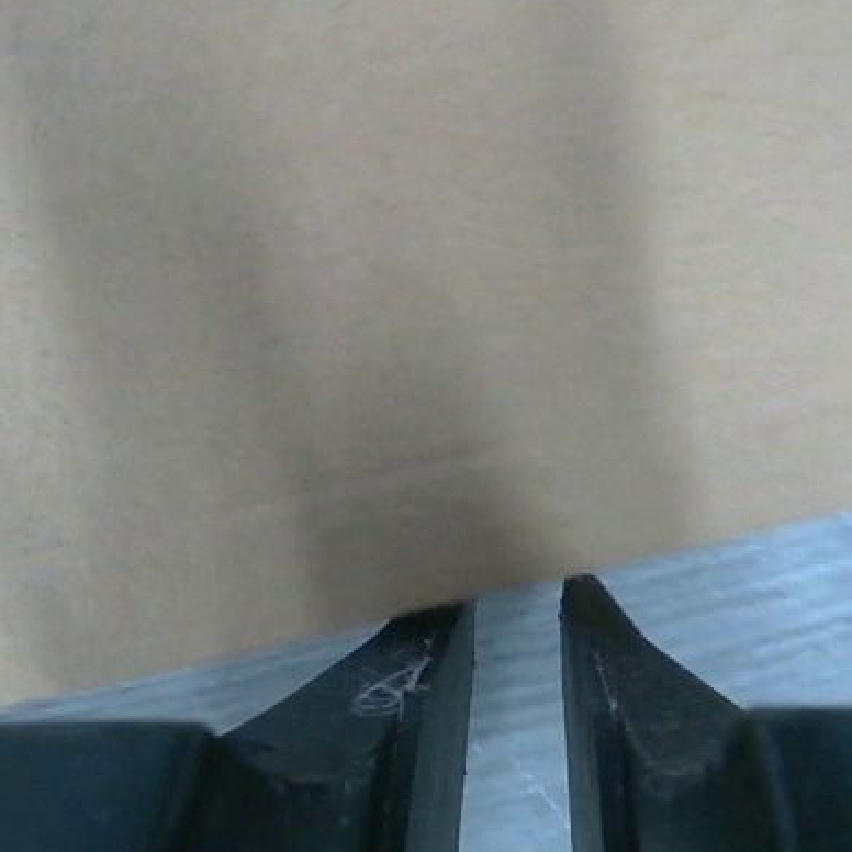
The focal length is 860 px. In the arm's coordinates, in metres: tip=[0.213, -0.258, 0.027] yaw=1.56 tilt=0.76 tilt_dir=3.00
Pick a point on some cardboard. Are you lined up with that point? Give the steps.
Cardboard: at (279, 295)
Going straight down, the gripper lands at: (508, 578)
Offset right in the image ~ -0.035 m
Offset up in the image ~ 0.047 m
Image right, in the arm's axes = (cos(yaw), sin(yaw)) = (cos(1.56), sin(1.56)) = (0.011, 1.000)
Image up, in the arm's axes = (-sin(yaw), cos(yaw)) = (-1.000, 0.011)
Move = offset right * image right + offset up * image up = -0.035 * (0.011, 1.000) + 0.047 * (-1.000, 0.011) = (-0.047, -0.034) m
Target = tip + move = (0.213, -0.258) + (-0.047, -0.034) = (0.166, -0.292) m
Distance to move = sqrt((-0.047)**2 + (-0.034)**2) = 0.058 m
Lined up (within 0.02 m)? 0.058 >= 0.02, so no
